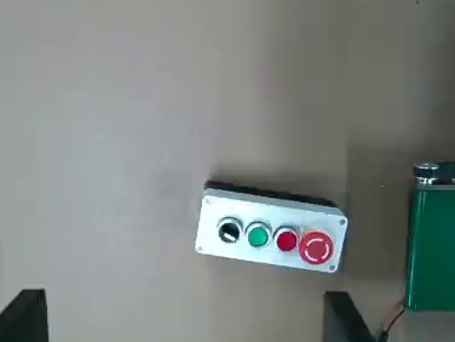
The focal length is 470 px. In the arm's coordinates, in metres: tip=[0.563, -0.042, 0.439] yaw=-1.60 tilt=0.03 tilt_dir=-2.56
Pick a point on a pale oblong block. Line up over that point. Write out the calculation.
Pale oblong block: at (270, 229)
Going straight down, the gripper lands at: (207, 133)
Error right in the picture ≈ 0.072 m
Error up in the picture ≈ -0.104 m
Picture right, in the arm's axes = (cos(yaw), sin(yaw)) = (cos(-1.60), sin(-1.60)) = (-0.029, -1.000)
Picture up, in the arm's axes = (-sin(yaw), cos(yaw)) = (1.000, -0.029)
Move = error right · picture right + error up · picture up = 0.072 · (-0.029, -1.000) + (-0.104) · (1.000, -0.029) = (-0.106, -0.069) m
Goal = tip + move = (0.563, -0.042) + (-0.106, -0.069) = (0.457, -0.111) m
Length of the move = √((-0.106)² + (-0.069)²) = 0.126 m
Lined up before the move (within 0.02 m)? 0.126 ≥ 0.02, so no
